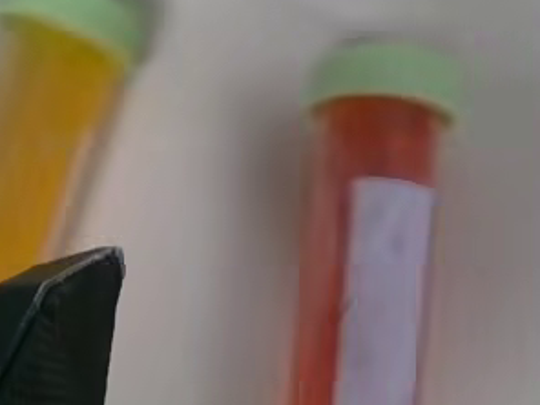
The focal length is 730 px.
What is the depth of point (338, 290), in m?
0.147
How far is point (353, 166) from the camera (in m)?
0.151
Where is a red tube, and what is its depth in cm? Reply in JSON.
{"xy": [363, 318], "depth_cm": 14.5}
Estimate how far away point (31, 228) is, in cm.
16.0
